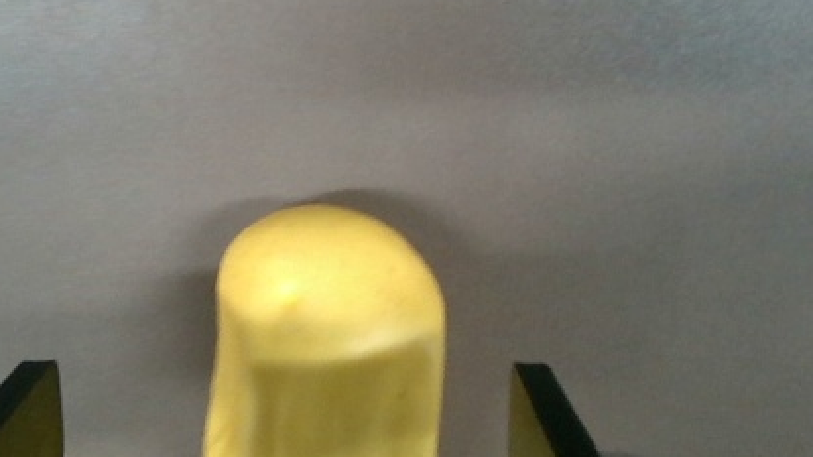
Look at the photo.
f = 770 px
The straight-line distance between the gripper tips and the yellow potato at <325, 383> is 1.6 centimeters.
